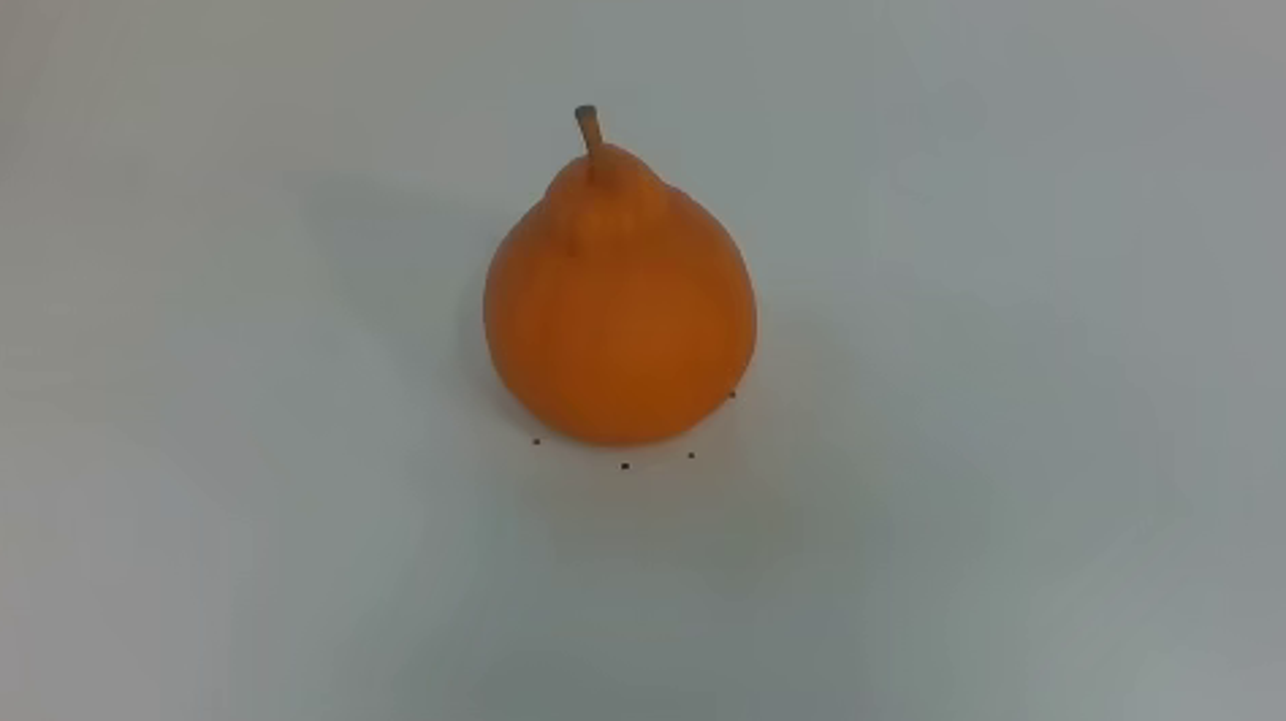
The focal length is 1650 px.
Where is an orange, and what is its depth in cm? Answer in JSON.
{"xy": [617, 310], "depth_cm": 42.0}
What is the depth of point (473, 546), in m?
0.427
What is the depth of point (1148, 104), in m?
0.575
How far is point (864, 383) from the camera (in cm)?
47.5
